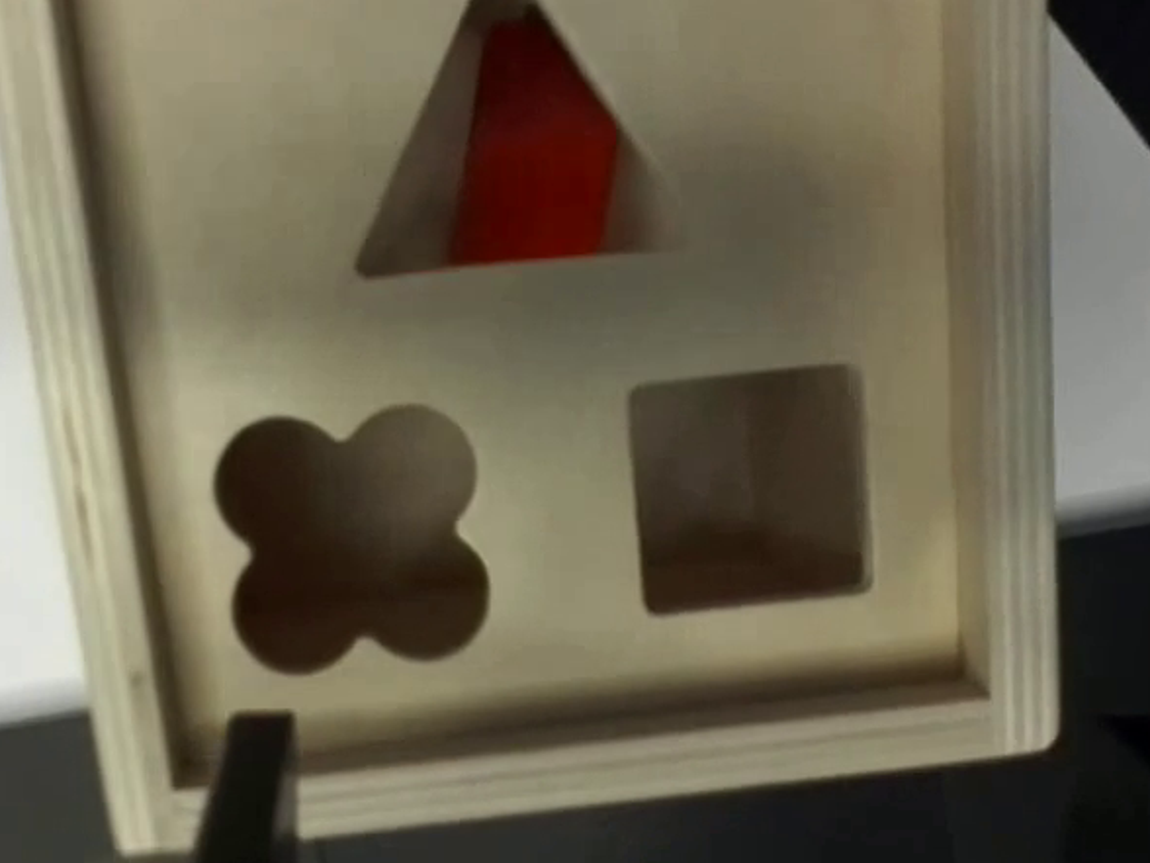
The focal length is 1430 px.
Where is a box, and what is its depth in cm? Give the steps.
Pixel: (583, 517)
Edge pixels: (40, 372), (1047, 358)
Span in the image = √((1047 - 40)² + (372 - 358)²) = 1007 px
Actual span ≈ 14.0 cm
Distance from the camera = focal length · actual span / span in the image = 1430 · 14.0 / 1007 = 19.9 cm
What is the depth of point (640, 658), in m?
0.22
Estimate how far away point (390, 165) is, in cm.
20.0
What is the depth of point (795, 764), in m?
0.21
